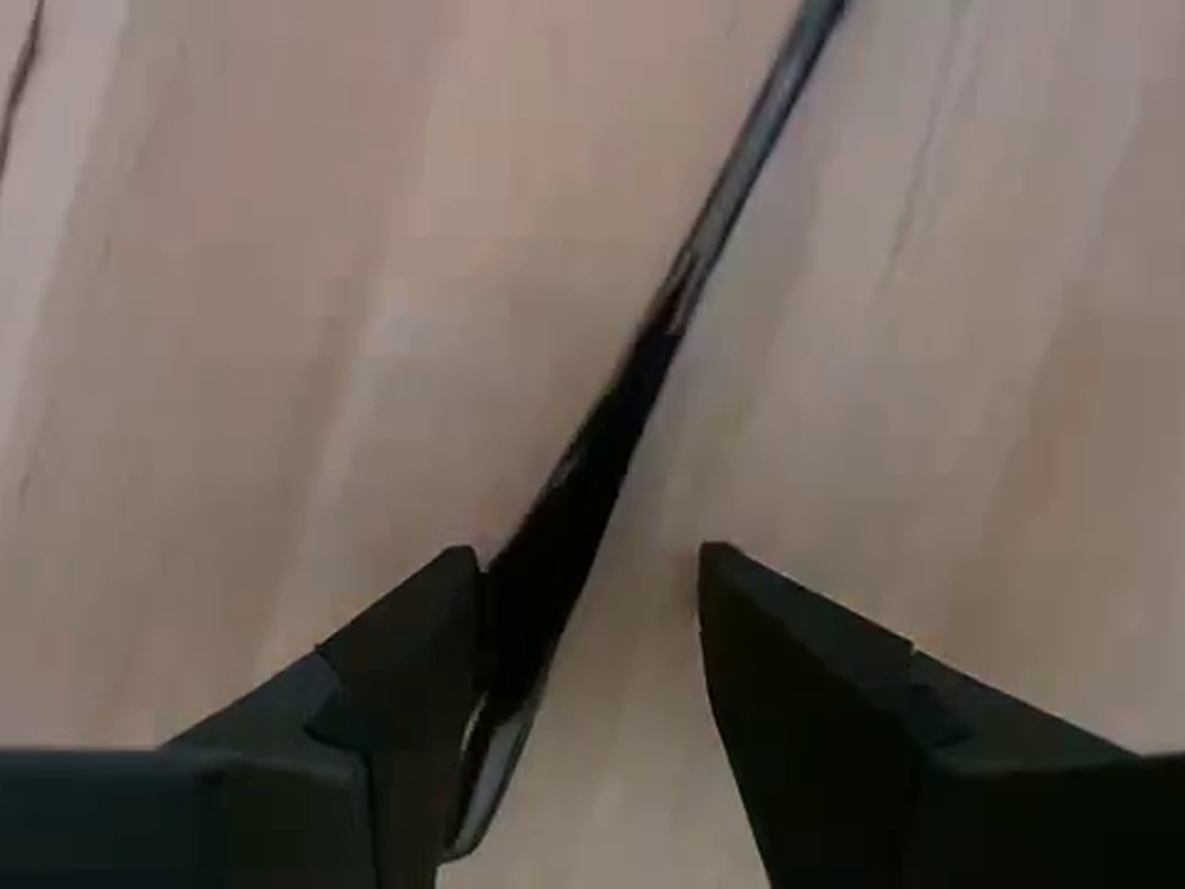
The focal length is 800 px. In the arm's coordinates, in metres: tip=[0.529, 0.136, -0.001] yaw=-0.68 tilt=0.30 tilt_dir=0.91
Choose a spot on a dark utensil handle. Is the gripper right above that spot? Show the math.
Dark utensil handle: at (581, 495)
Where the gripper would land: (589, 591)
Error right in the picture ≈ -0.002 m
Error up in the picture ≈ 0.014 m
Picture right, in the arm's axes = (cos(yaw), sin(yaw)) = (cos(-0.68), sin(-0.68)) = (0.778, -0.629)
Picture up, in the arm's axes = (-sin(yaw), cos(yaw)) = (0.629, 0.778)
Move = error right · picture right + error up · picture up = -0.002 · (0.778, -0.629) + 0.014 · (0.629, 0.778) = (0.007, 0.012) m
New position = tip + move = (0.529, 0.136) + (0.007, 0.012) = (0.536, 0.148) m
Distance to move = √(0.007² + 0.012²) = 0.014 m
Lined up (within 0.02 m)? 0.014 < 0.02, so yes
